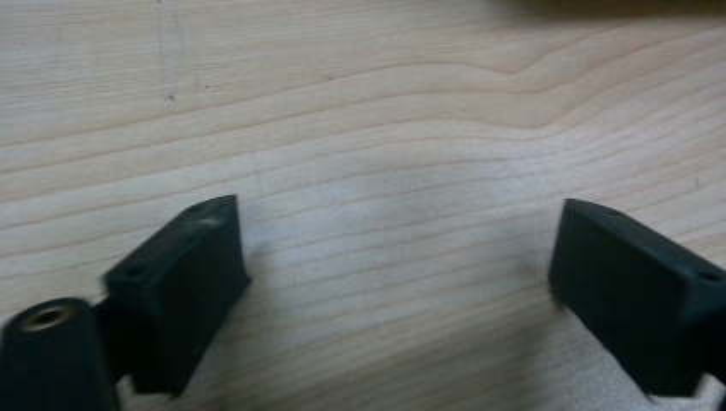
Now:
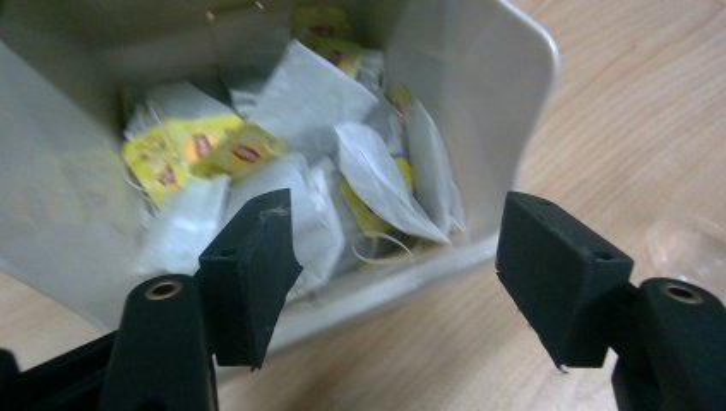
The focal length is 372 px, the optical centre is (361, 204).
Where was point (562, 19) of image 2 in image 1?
out of view
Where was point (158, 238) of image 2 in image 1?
out of view
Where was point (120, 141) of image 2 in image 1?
out of view
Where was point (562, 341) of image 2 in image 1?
on the gripper
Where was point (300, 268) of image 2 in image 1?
on the gripper
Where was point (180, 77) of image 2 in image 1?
out of view
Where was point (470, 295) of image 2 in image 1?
out of view
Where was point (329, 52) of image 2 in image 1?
out of view
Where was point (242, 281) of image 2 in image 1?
on the gripper
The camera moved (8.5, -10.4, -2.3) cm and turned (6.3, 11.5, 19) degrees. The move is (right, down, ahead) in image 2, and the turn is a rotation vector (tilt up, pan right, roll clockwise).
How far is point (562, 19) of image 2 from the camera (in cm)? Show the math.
Same point in image 1: out of view, so can't triangulate
Estimated depth ≈ 31.4 cm
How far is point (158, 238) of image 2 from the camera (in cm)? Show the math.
Same point in image 1: out of view, so can't triangulate
Estimated depth ≈ 12.7 cm
